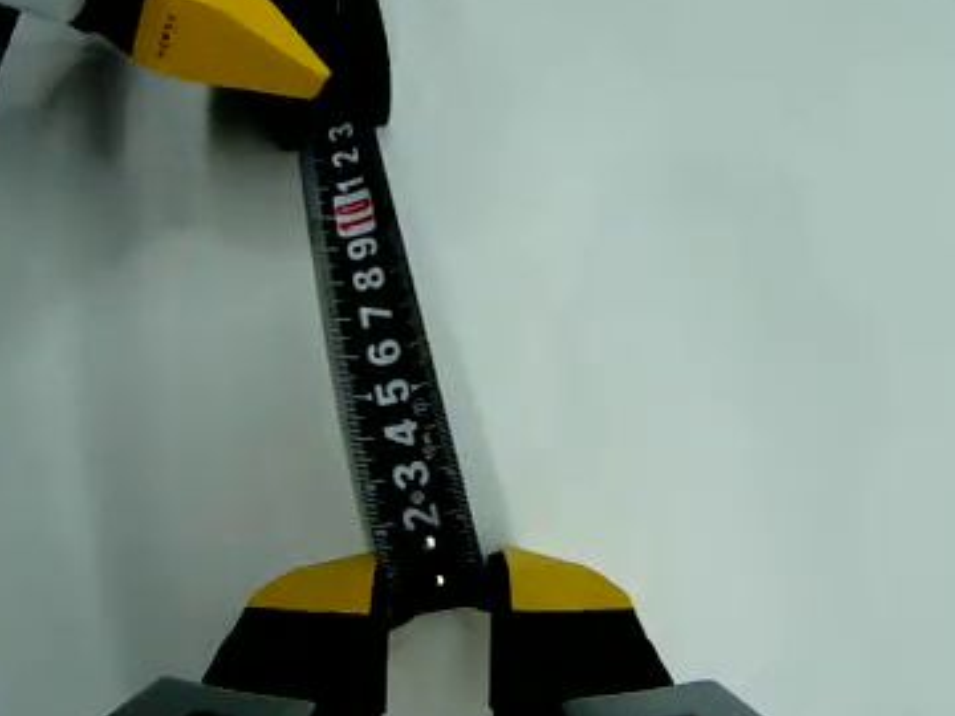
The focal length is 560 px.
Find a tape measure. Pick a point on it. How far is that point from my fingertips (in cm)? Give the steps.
Where the fingertips would meet: at (453, 535), depth ≈ 12.5 cm
Tape measure: at (396, 433), depth ≈ 11.3 cm
Forward = object depth − fingertip depth = 11.3 − 12.5 = -1.2 cm
Right of the fingertips ≈ -1.2 cm
Down from the fingertips ≈ -3.0 cm
Total distance = √(forward² + right² + down²) = √((-1.2)² + (-1.2)² + (-3.0)²) = 3.4 cm
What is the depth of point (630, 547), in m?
0.119
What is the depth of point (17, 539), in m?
0.128
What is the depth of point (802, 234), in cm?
14.5
